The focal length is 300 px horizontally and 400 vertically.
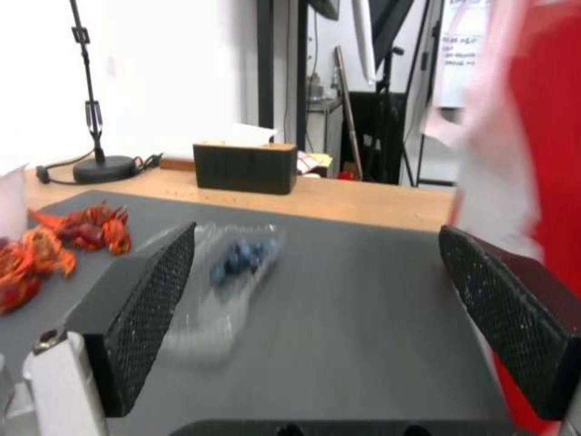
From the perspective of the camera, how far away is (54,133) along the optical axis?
37.90 inches

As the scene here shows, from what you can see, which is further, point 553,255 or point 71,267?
point 71,267

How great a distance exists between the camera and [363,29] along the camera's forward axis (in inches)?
44.45

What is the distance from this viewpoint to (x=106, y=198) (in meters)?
0.62

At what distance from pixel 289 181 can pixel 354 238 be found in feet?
0.75

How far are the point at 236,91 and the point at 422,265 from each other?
0.68m

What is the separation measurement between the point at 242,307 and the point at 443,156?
9.020ft

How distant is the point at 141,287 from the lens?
8.1 cm

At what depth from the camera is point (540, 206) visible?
0.612 feet

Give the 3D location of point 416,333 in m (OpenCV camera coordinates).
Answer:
(0.129, 0.091, 0.308)

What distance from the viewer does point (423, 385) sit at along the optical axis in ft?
0.84

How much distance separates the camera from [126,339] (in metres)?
0.07

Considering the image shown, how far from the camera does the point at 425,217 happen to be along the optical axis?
570 mm

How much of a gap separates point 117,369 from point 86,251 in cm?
45.5

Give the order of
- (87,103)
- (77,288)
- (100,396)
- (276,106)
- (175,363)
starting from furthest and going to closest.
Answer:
1. (276,106)
2. (87,103)
3. (77,288)
4. (175,363)
5. (100,396)

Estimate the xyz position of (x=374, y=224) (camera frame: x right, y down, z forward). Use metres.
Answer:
(0.148, 0.009, 0.537)

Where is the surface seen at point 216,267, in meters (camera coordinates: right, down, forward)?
(-0.103, 0.050, 0.396)

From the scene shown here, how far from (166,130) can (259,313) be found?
68.7 cm

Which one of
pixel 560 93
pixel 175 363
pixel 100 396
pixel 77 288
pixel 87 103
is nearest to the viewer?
pixel 100 396

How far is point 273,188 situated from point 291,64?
27.49 inches

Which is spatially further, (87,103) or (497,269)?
(87,103)

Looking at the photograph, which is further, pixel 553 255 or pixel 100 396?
pixel 553 255

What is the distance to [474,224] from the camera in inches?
10.82
